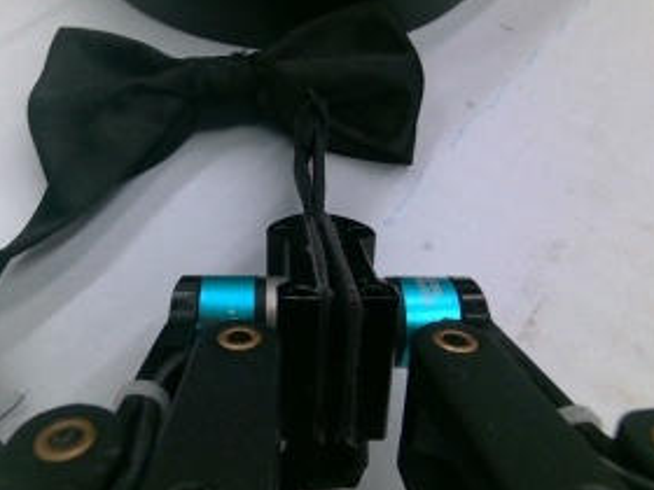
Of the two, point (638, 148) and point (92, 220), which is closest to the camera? point (92, 220)
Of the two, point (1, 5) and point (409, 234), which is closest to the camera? point (409, 234)
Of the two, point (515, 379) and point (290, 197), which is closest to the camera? point (515, 379)
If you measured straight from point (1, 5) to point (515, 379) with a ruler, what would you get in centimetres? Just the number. 17.7
